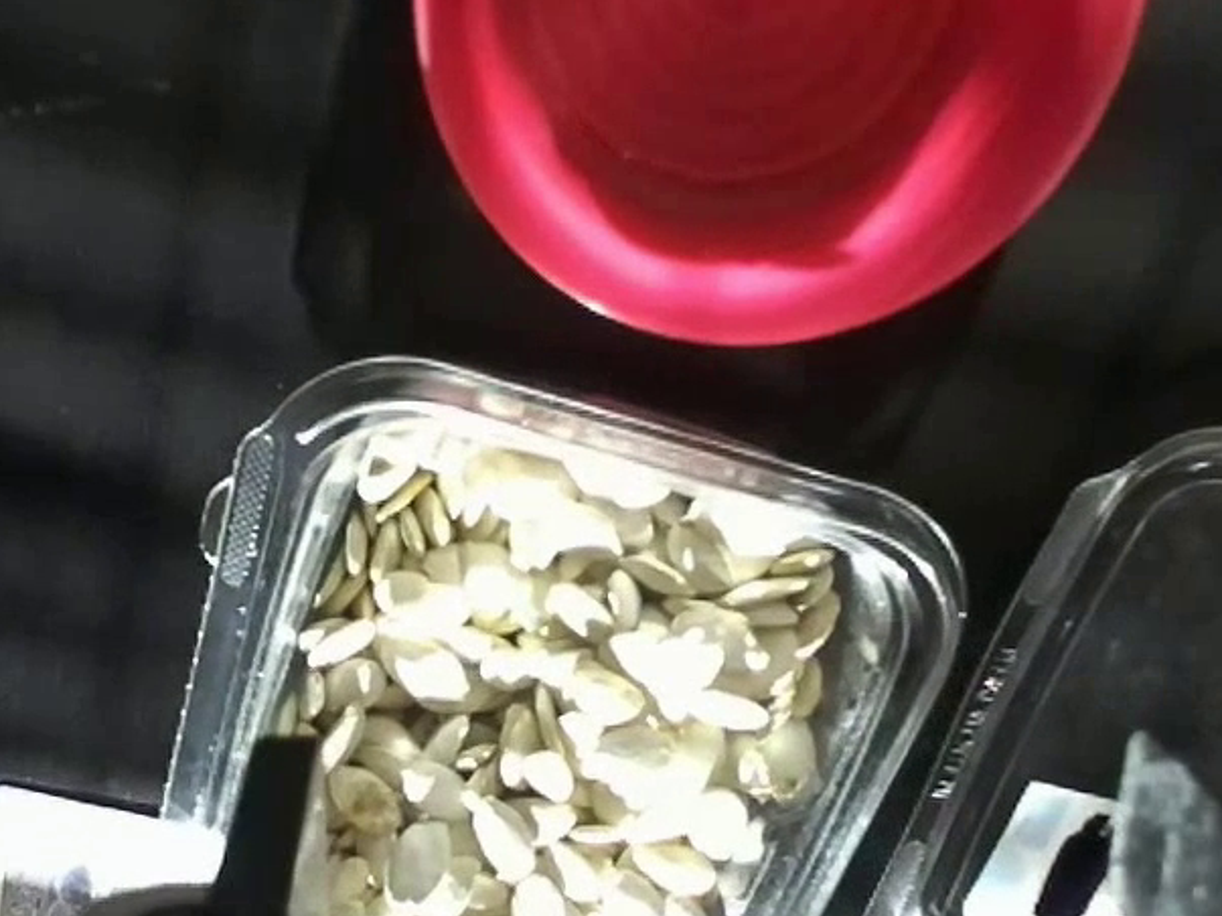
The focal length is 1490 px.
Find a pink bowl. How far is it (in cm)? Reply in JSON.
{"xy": [775, 61], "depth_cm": 28.2}
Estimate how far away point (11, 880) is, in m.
0.411
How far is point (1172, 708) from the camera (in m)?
0.358
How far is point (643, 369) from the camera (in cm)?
32.5
